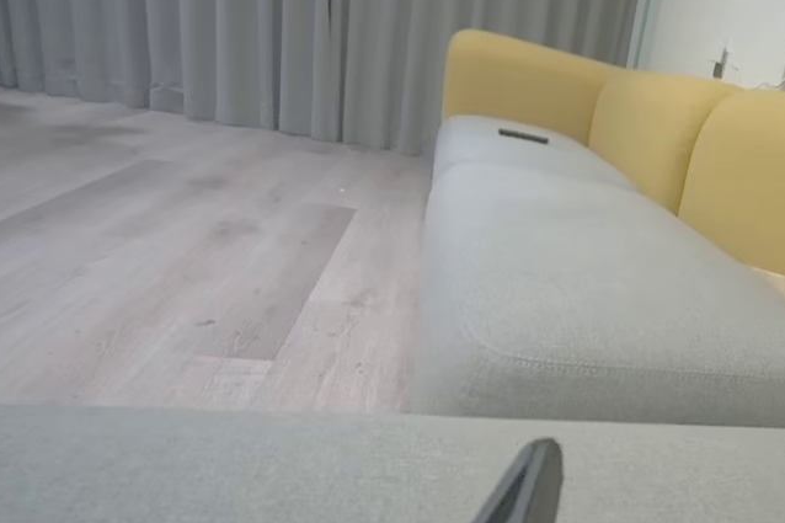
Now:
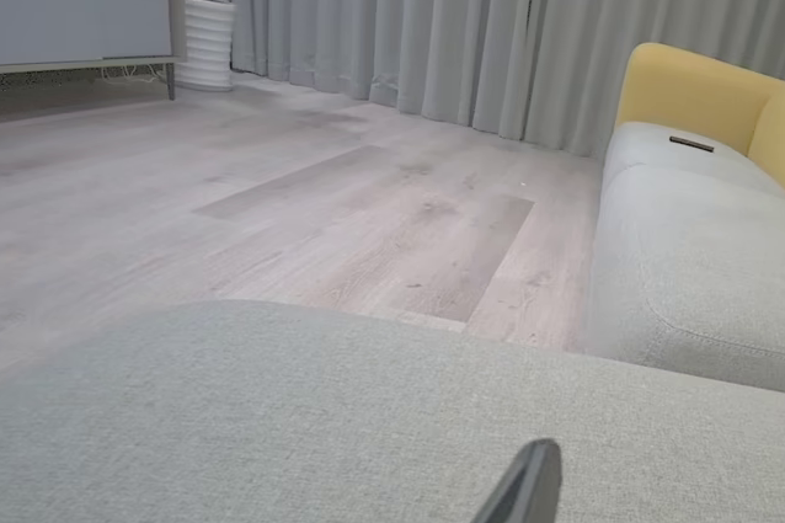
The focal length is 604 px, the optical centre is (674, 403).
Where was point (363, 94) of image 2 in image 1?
[141, 101]
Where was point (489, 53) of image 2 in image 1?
[288, 47]
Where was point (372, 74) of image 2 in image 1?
[149, 78]
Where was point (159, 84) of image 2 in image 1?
out of view
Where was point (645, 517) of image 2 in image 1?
out of view
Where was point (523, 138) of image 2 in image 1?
[340, 139]
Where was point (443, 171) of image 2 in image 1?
[244, 183]
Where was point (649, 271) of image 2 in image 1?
[468, 288]
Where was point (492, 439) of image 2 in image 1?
out of view
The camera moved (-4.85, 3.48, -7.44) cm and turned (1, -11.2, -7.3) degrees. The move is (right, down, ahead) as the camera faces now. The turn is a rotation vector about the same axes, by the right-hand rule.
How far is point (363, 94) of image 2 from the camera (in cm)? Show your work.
Same point in image 1: (141, 101)
Lens distortion: too large to triangulate
Depth ≈ 333.3 cm
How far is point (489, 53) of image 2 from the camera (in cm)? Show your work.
Same point in image 1: (288, 47)
Lens distortion: too large to triangulate
Depth ≈ 328.4 cm
